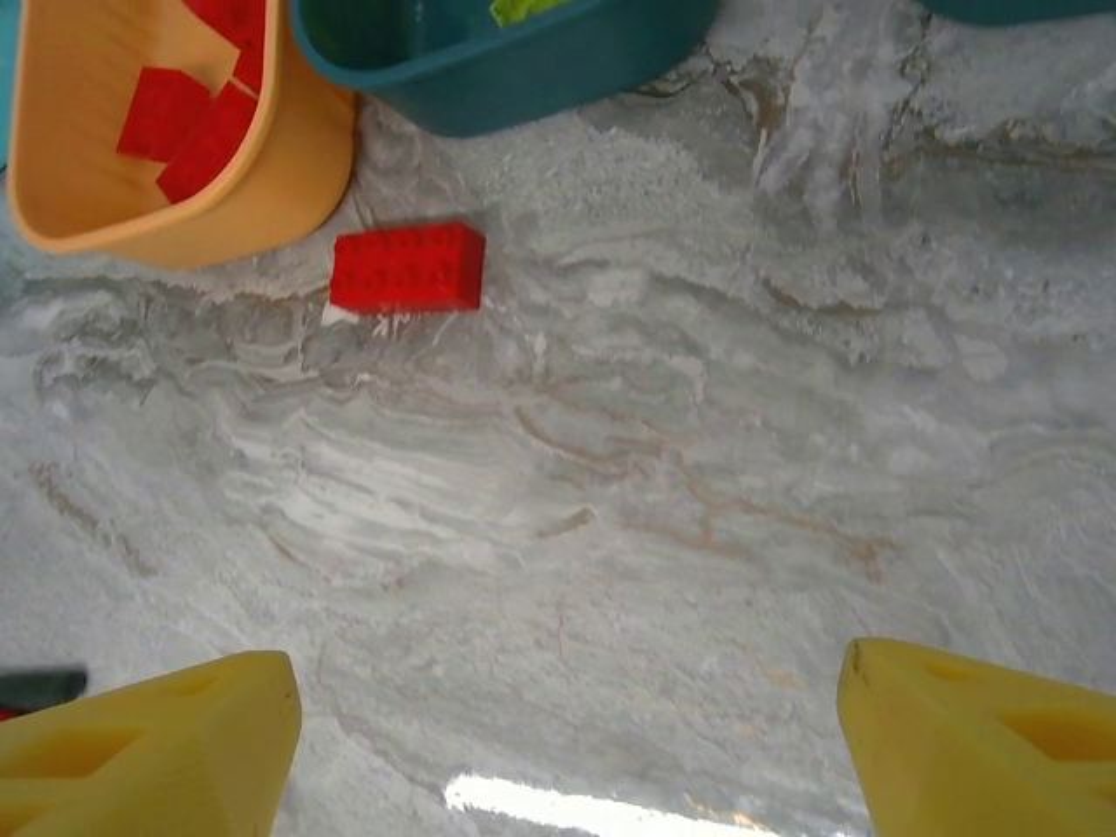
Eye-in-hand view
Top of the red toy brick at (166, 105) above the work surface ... 3 cm
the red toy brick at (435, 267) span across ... 3 cm
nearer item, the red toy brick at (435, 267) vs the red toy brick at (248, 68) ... the red toy brick at (435, 267)
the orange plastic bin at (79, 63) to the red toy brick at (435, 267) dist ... 23 cm
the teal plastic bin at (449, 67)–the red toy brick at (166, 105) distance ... 20 cm
